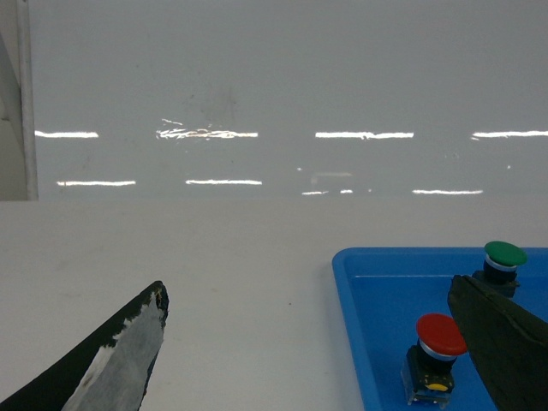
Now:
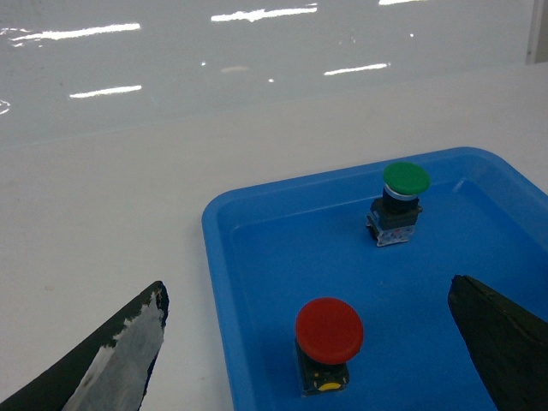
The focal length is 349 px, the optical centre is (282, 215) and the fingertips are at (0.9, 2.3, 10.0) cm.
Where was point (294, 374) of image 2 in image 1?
[402, 388]
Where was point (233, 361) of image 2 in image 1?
[361, 367]
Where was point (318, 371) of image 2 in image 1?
[427, 373]
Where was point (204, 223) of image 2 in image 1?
[334, 265]
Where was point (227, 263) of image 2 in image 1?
[353, 294]
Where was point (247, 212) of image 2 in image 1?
[366, 266]
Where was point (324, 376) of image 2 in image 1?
[433, 377]
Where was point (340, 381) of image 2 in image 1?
[446, 384]
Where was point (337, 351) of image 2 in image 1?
[450, 346]
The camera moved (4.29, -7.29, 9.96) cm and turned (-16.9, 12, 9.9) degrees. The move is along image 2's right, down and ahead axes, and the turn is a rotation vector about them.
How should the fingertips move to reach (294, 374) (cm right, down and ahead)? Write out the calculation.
Same point in image 1: (402, 388)
Lens distortion: small
With the camera's turn undone = (402, 388) rotated by (16.9, -12, -9.9) degrees = (334, 254)
Parallax in y = 254 - 374 = -120 px
Pixels from centre = 254 - 215 = 39 px
Depth = (focal length * move down - pixels from centre * move ahead) / parallax = (349 * (-7.29) - 39 * 9.96) / (-120) = (-2544.21 - 388.44) / (-120) = -2932.65 / (-120) = 24.4 cm
Right of the camera = (x - centre x) * depth / focal length = (294 - 282) * 24.4 / 349 = 0.8 cm
Down from the camera = (y - centre y) * depth / focal length = (374 - 215) * 24.4 / 349 = 11.1 cm
From the fingertips = (right, down, depth) - fingertips = (0.8, 11.1, 24.4) - (0.9, 2.3, 10.0) = (-0.1, 8.8, 14.4) cm
Between the fingers? no
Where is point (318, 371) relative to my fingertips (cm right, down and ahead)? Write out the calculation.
Same point in image 1: (427, 373)
Lens distortion: small
With the camera's turn undone = (427, 373) rotated by (16.9, -12, -9.9) degrees = (353, 238)
Parallax in y = 238 - 371 = -133 px
Pixels from centre = 238 - 215 = 23 px
Depth = (focal length * move down - pixels from centre * move ahead) / parallax = (349 * (-7.29) - 23 * 9.96) / (-133) = (-2544.21 - 229.08) / (-133) = -2773.29 / (-133) = 20.9 cm
Right of the camera = (x - centre x) * depth / focal length = (318 - 282) * 20.9 / 349 = 2.2 cm
Down from the camera = (y - centre y) * depth / focal length = (371 - 215) * 20.9 / 349 = 9.3 cm
From the fingertips = (right, down, depth) - fingertips = (2.2, 9.3, 20.9) - (0.9, 2.3, 10.0) = (1.3, 7.0, 10.9) cm
Between the fingers? no
